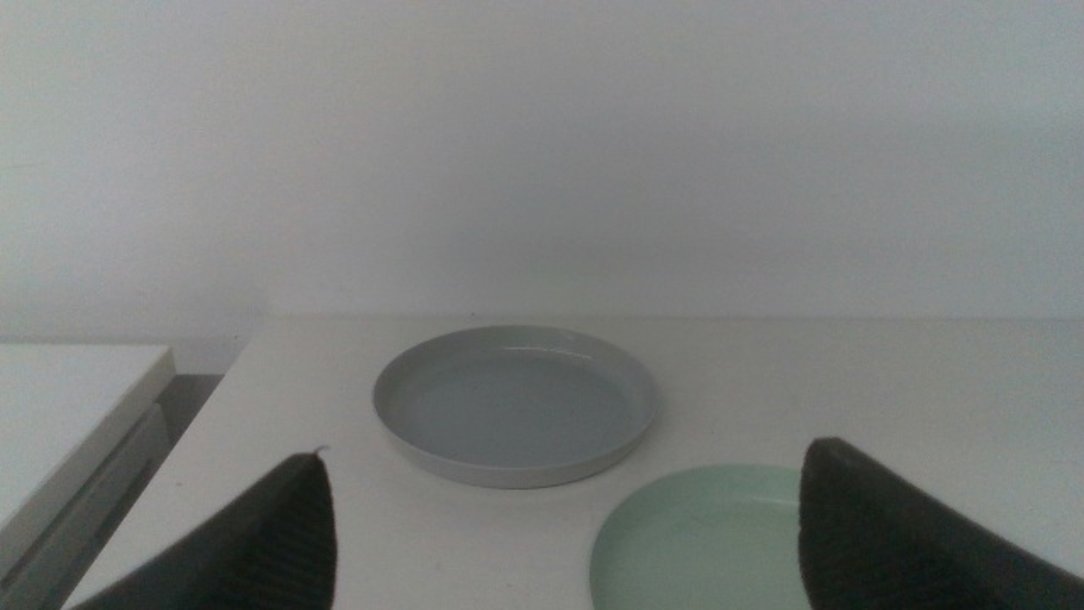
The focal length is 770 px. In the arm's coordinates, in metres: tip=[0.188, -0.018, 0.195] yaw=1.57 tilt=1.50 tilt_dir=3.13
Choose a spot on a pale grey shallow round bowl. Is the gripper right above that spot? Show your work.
Pale grey shallow round bowl: pixel (514, 405)
Spot straight below the gripper: below the image
Gap right in the image ≈ -0.009 m
Gap up in the image ≈ 0.352 m
Image right, in the arm's axes = (cos(yaw), sin(yaw)) = (cos(1.57), sin(1.57)) = (0.001, 1.000)
Image up, in the arm's axes = (-sin(yaw), cos(yaw)) = (-1.000, 0.001)
Move = gap right × image right + gap up × image up = -0.009 × (0.001, 1.000) + 0.352 × (-1.000, 0.001) = (-0.352, -0.009) m
New position = tip + move = (0.188, -0.018) + (-0.352, -0.009) = (-0.164, -0.027) m
Distance to move = √((-0.352)² + (-0.009)²) = 0.352 m
Lined up (within 0.02 m)? 0.352 ≥ 0.02, so no
